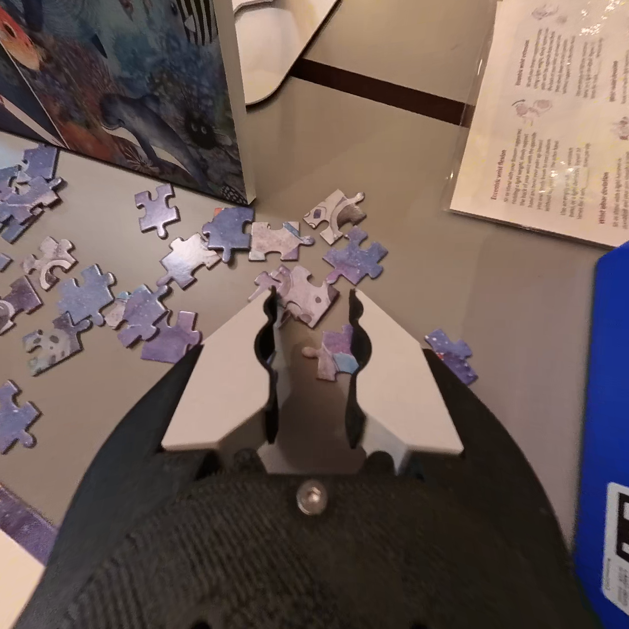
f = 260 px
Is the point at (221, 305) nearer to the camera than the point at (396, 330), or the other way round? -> The nearer to the camera, of the point at (396, 330) and the point at (221, 305), is the point at (396, 330).
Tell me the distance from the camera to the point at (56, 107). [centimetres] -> From where the picture was taken, the point at (56, 107) is about 17.2cm away.
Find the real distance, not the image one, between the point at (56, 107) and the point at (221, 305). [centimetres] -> The distance separating the point at (56, 107) and the point at (221, 305) is roughly 17.1cm.
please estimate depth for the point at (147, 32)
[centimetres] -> The distance from the camera to the point at (147, 32) is 11.8cm.
